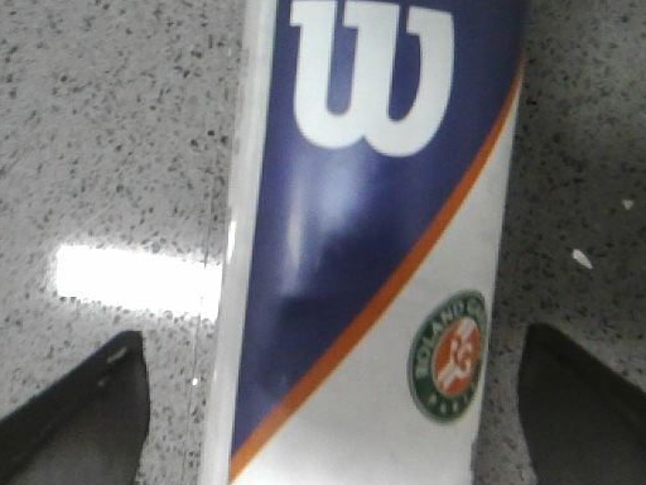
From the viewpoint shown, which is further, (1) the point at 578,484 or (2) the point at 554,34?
(2) the point at 554,34

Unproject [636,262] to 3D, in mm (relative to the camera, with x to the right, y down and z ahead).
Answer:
(101, 6, 200)

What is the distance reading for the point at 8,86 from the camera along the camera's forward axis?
21.3cm

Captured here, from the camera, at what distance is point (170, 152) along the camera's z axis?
210mm

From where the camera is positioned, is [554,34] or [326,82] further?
[554,34]

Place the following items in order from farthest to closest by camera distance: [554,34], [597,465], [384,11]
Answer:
[554,34], [384,11], [597,465]

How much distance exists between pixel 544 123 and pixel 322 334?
116mm

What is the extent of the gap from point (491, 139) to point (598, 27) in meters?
0.096

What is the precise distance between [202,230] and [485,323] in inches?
4.26

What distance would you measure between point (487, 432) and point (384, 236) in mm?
117

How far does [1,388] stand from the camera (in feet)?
0.739

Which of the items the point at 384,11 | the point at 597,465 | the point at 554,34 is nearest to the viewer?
the point at 597,465

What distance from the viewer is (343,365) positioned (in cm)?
12.6

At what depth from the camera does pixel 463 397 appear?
5.38 inches

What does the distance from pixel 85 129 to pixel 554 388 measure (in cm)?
17.3

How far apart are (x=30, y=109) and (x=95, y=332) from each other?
80mm

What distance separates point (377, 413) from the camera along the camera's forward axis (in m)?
0.128

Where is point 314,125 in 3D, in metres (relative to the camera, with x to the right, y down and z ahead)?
(-0.002, -0.023, 0.122)

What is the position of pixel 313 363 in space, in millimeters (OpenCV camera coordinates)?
(-2, 24, 126)

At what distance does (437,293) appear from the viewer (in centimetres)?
12.7

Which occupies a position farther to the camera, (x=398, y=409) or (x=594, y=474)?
(x=398, y=409)

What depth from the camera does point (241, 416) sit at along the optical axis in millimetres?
133

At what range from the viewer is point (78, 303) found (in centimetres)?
21.9
